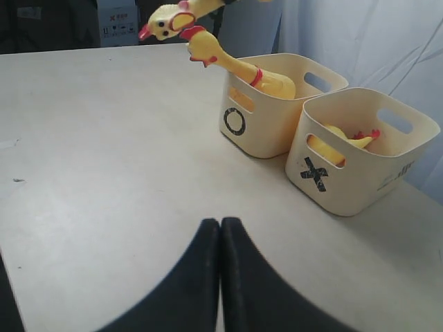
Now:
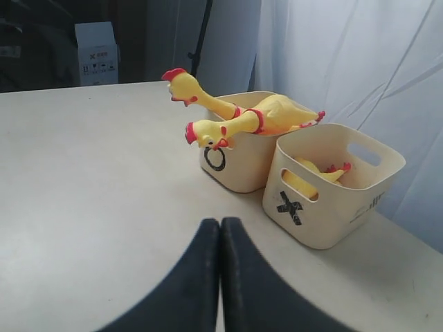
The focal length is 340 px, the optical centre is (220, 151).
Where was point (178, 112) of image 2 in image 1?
[199, 75]
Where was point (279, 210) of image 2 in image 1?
[302, 176]
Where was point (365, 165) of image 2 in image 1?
[396, 132]
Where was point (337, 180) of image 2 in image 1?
[364, 148]
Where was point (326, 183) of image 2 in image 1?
[355, 149]
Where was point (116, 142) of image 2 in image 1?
[137, 104]
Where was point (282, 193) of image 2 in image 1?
[306, 159]
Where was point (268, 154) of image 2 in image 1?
[293, 119]
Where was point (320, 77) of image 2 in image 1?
[350, 38]
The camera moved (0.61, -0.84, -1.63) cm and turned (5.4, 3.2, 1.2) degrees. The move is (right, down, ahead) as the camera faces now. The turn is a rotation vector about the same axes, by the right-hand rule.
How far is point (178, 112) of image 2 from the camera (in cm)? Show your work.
Same point in image 1: (199, 75)
Lens distortion: small
With the camera's turn undone = (199, 75) rotated by (-5.4, -3.2, -1.2) degrees = (179, 108)
Disparity in y = 108 - 112 = -4 px, too small to triangulate
Estimated depth ≈ 97.6 cm
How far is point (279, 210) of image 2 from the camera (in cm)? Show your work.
Same point in image 1: (302, 176)
Lens distortion: small
With the camera's turn undone = (302, 176) rotated by (-5.4, -3.2, -1.2) degrees = (284, 207)
Disparity in x = 284 - 279 = 5 px, too small to triangulate
Estimated depth ≈ 61.7 cm
